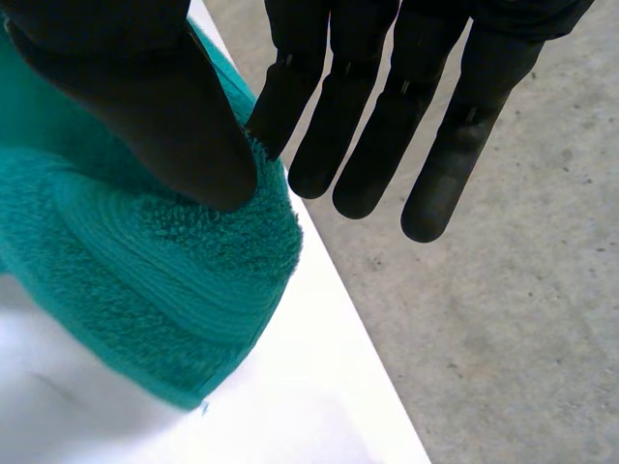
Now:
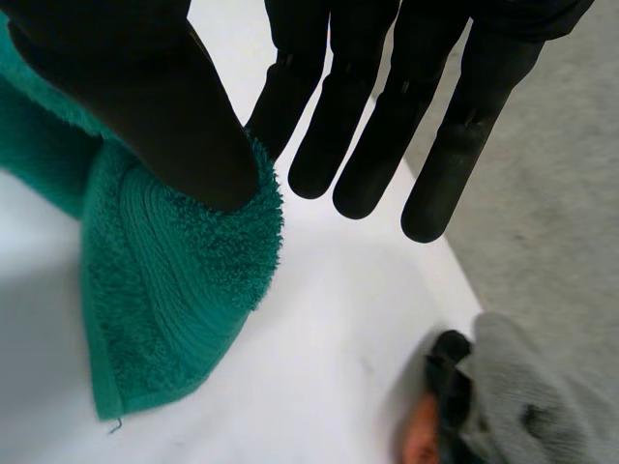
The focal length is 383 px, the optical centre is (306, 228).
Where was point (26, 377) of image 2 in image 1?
out of view
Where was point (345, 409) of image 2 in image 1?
out of view
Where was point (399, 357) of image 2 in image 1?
out of view
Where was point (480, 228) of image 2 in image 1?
[415, 354]
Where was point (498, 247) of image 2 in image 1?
[433, 375]
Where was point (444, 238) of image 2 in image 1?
[380, 362]
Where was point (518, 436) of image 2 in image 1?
out of view
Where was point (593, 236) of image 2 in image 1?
[521, 368]
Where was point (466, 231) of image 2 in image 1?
[402, 356]
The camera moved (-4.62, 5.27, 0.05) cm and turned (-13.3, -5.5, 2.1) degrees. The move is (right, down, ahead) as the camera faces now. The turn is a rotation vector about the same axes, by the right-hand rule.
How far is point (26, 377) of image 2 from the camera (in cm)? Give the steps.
Match in image 1: out of view, so can't triangulate
Depth ≈ 17.0 cm
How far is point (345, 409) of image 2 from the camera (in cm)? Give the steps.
Match in image 1: out of view, so can't triangulate
Depth ≈ 31.0 cm
